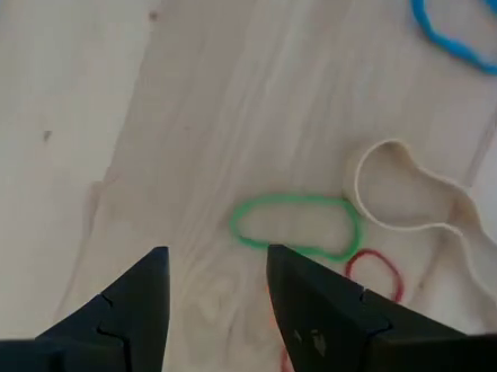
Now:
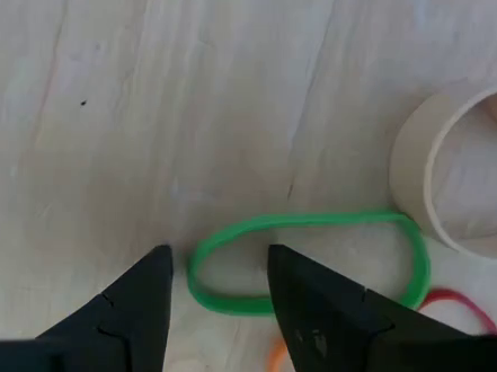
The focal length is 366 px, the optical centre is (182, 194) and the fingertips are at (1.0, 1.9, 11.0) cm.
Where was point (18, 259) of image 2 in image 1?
[139, 211]
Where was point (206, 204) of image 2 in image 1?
[245, 185]
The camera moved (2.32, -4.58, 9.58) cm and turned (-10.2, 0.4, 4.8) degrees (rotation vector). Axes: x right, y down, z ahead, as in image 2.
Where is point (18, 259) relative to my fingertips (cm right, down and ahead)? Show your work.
In image 1: (139, 211)
Lens distortion: small
Without the rotation = (139, 211) rotated by (10.2, -0.4, -4.8) degrees = (135, 149)
Parallax in x = 135 - 18 = 117 px
Pixels from centre = 135 - 182 = -47 px
Depth = (focal length * move right - pixels from centre * move ahead) / parallax = (366 * 2.32 - (-47) * 9.58) / 117 = (849.12 - (-450.26)) / 117 = 1299.38 / 117 = 11.1 cm
Right of the camera = (x - centre x) * depth / focal length = (18 - 182) * 11.1 / 366 = -5.0 cm
Down from the camera = (y - centre y) * depth / focal length = (259 - 194) * 11.1 / 366 = 2.0 cm
Offset = (right, down, depth) - fingertips = (-5.0, 2.0, 11.1) - (1.0, 1.9, 11.0) = (-6.0, 0.1, 0.1) cm
Between the fingers? no
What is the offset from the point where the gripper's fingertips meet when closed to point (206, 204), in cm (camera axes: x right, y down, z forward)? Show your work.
In image 1: (245, 185)
Lens distortion: small
Without the rotation = (245, 185) rotated by (10.2, -0.4, -4.8) degrees = (240, 114)
Parallax in y = 114 - 204 = -90 px
Pixels from centre = 114 - 194 = -80 px
Depth = (focal length * move down - pixels from centre * move ahead) / parallax = (366 * (-4.58) - (-80) * 9.58) / (-90) = (-1676.28 - (-766.4)) / (-90) = -909.88 / (-90) = 10.1 cm
Right of the camera = (x - centre x) * depth / focal length = (206 - 182) * 10.1 / 366 = 0.7 cm
Down from the camera = (y - centre y) * depth / focal length = (204 - 194) * 10.1 / 366 = 0.3 cm
Offset = (right, down, depth) - fingertips = (0.7, 0.3, 10.1) - (1.0, 1.9, 11.0) = (-0.3, -1.6, -0.9) cm
Between the fingers? maybe
